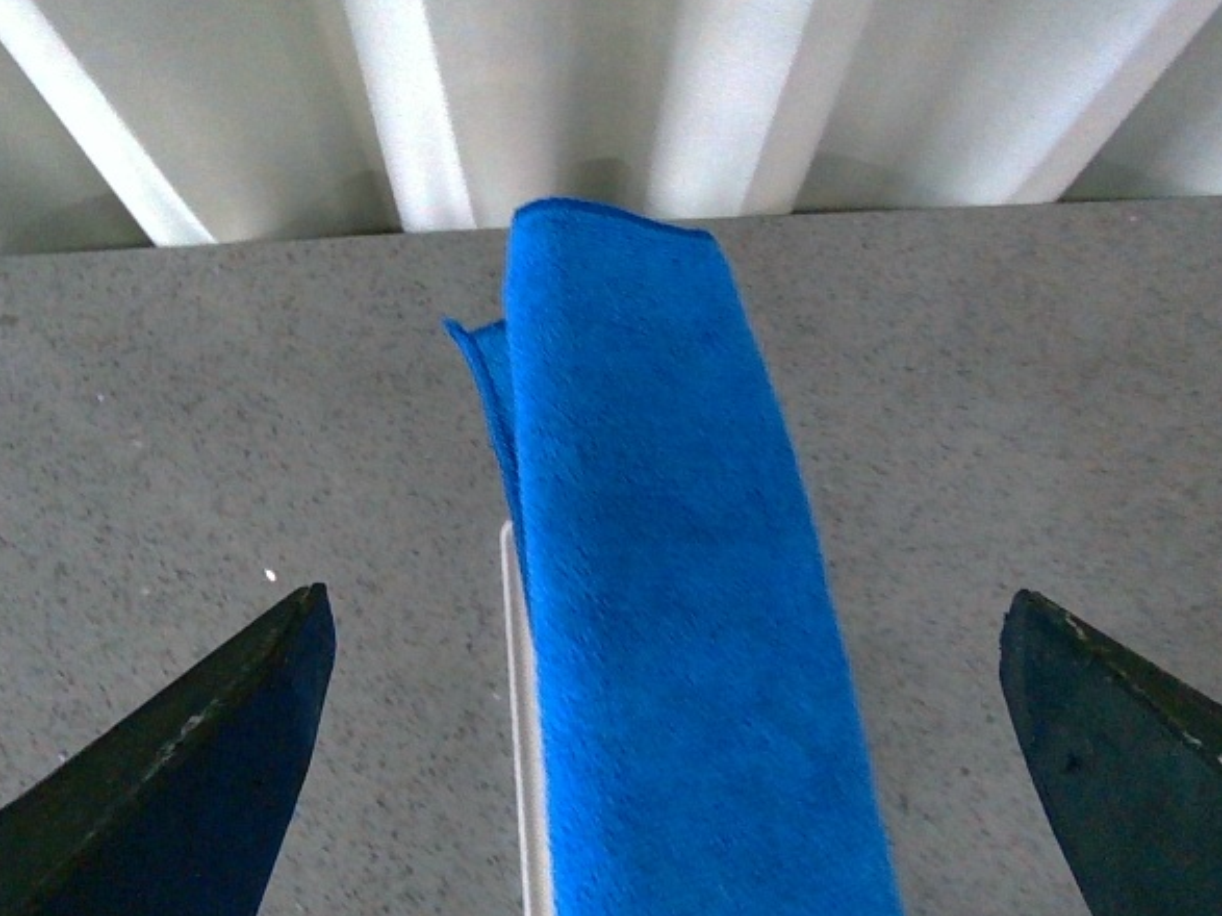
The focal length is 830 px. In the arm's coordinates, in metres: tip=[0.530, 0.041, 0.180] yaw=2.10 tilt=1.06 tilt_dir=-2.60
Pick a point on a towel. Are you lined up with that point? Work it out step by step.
Towel: at (713, 800)
Spot straight below the gripper: (627, 777)
Offset right in the image ~ 0.021 m
Offset up in the image ~ -0.004 m
Image right, in the arm's axes = (cos(yaw), sin(yaw)) = (cos(2.10), sin(2.10)) = (-0.505, 0.863)
Image up, in the arm's axes = (-sin(yaw), cos(yaw)) = (-0.863, -0.505)
Move = offset right * image right + offset up * image up = 0.021 * (-0.505, 0.863) + (-0.004) * (-0.863, -0.505) = (-0.007, 0.020) m
New position = tip + move = (0.530, 0.041) + (-0.007, 0.020) = (0.523, 0.061) m
Distance to move = sqrt((-0.007)**2 + 0.020**2) = 0.021 m
Lined up (within 0.02 m)? 0.021 >= 0.02, so no
